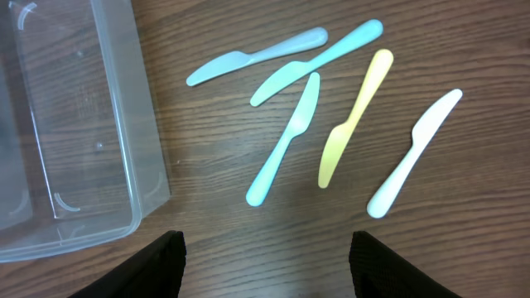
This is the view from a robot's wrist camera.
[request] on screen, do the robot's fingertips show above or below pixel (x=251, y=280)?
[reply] above
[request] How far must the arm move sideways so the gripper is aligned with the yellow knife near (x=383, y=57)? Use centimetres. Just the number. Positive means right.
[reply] 13.6
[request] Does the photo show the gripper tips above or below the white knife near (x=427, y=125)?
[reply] below
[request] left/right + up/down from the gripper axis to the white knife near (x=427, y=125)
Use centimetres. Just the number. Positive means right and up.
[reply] 18.6, -3.2
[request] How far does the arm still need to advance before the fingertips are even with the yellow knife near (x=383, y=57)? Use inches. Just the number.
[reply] 9.8
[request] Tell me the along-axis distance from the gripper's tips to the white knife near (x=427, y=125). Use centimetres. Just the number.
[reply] 21.6
